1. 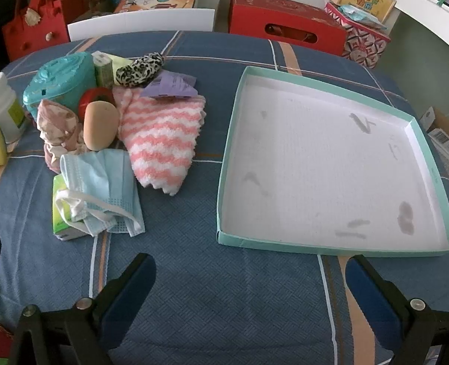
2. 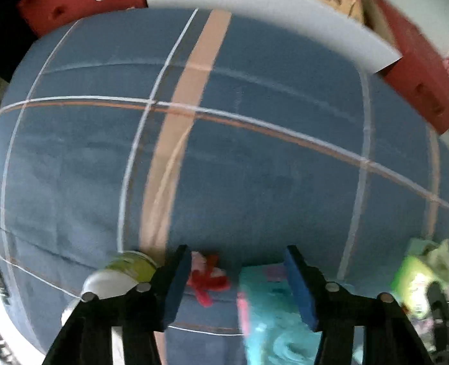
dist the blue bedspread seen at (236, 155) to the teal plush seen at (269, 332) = 139mm
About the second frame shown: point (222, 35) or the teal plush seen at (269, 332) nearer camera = the teal plush seen at (269, 332)
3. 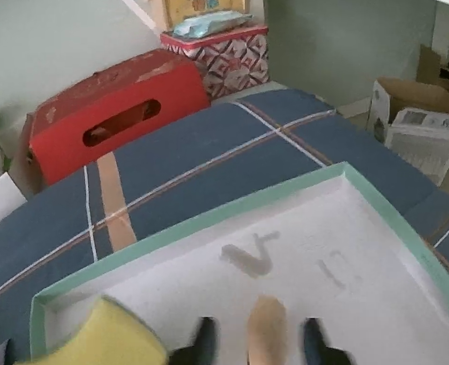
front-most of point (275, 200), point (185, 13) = point (275, 200)
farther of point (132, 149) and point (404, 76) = point (404, 76)
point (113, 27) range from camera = 607mm
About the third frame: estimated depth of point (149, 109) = 505mm
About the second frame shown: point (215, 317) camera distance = 166mm
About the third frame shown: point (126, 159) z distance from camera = 366mm
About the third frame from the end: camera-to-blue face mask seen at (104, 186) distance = 174mm
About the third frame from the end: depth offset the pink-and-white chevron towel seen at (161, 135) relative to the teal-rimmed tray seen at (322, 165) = -33mm
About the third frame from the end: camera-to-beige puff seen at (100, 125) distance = 191mm
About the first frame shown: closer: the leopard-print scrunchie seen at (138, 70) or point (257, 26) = the leopard-print scrunchie seen at (138, 70)
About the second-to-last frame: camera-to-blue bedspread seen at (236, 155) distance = 172mm
